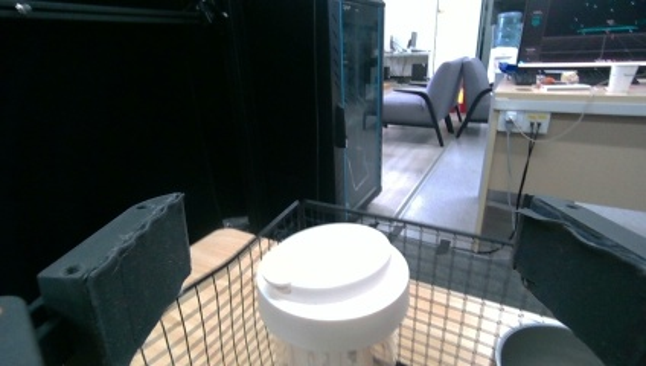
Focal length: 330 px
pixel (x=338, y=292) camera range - 0.16 m
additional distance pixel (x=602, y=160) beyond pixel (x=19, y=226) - 0.31 m
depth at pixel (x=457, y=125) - 3.43 m
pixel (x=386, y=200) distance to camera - 2.06 m
